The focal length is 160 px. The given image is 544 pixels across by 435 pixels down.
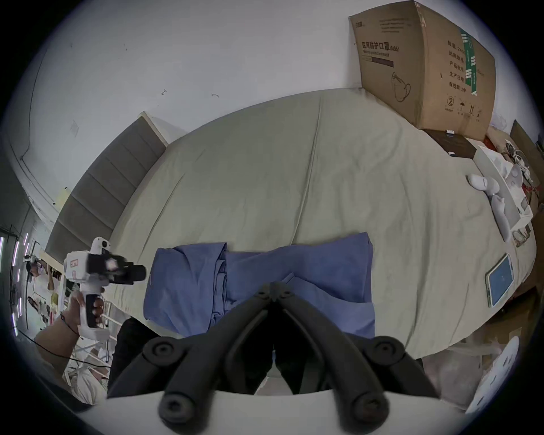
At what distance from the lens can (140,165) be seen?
2.705 ft

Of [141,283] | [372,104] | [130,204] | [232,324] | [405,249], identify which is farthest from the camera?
[130,204]

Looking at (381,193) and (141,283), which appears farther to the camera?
(141,283)

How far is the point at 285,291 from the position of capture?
0.299 ft

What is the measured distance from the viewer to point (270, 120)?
1.990 feet

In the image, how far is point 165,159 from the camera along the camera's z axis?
847mm

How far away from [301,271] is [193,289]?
21.1cm

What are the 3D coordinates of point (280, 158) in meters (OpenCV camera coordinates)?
(0.023, -0.162, 0.421)

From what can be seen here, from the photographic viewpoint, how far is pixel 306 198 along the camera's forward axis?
31.7 cm

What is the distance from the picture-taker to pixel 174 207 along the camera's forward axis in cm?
46.3

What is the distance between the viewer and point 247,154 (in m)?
0.486

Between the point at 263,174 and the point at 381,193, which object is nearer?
the point at 381,193

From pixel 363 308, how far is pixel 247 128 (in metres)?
0.720

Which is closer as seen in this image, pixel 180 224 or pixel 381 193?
pixel 381 193

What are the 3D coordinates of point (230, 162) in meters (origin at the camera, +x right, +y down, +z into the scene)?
(-0.134, -0.179, 0.492)

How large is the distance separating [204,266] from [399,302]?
347 millimetres

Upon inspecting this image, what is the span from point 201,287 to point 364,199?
13.94 inches

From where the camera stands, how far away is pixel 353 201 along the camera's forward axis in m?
0.280

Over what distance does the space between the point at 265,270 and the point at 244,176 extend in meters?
0.268

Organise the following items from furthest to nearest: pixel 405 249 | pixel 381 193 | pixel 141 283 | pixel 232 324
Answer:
pixel 141 283 > pixel 381 193 > pixel 405 249 > pixel 232 324

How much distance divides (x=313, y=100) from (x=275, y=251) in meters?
0.765

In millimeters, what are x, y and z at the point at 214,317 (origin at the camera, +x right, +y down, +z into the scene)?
(-98, 170, 229)

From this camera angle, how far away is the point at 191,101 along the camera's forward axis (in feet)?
2.701
